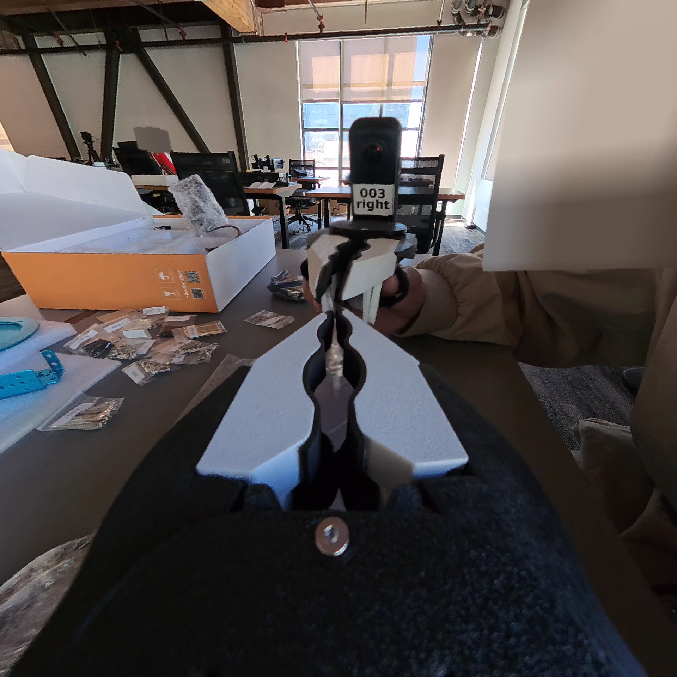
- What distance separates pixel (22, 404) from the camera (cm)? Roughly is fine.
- Approximately 26 centimetres
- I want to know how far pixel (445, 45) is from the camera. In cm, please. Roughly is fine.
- Approximately 454 centimetres
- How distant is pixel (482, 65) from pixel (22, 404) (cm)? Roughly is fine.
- Approximately 662 centimetres
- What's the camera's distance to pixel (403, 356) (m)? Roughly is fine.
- Approximately 0.10 metres
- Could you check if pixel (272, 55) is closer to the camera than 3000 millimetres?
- No
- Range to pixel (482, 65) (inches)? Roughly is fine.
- Approximately 177 inches
